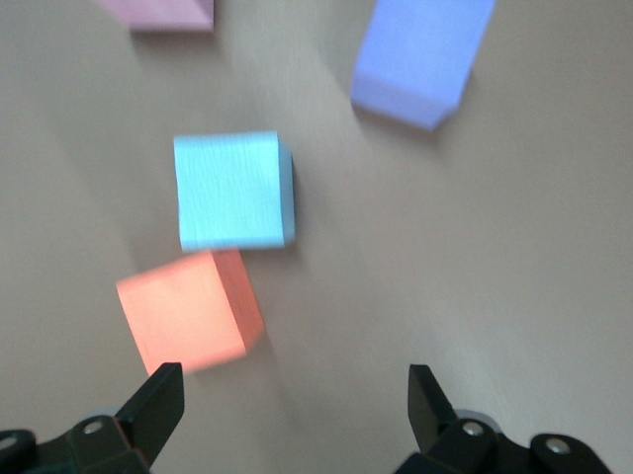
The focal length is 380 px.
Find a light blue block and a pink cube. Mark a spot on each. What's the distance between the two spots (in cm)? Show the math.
Light blue block: at (420, 44), depth ≈ 20.6 cm
Pink cube: at (143, 15), depth ≈ 25.0 cm
Difference across the image ≈ 17.6 cm
Depth difference = 25.0 - 20.6 = 4.4 cm
Distance = sqrt(difference across the image^2 + depth difference^2) = sqrt(17.6^2 + 4.4^2) = 18.1 cm
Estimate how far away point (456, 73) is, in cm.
20.7
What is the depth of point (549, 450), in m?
0.094
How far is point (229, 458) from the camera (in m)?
0.292
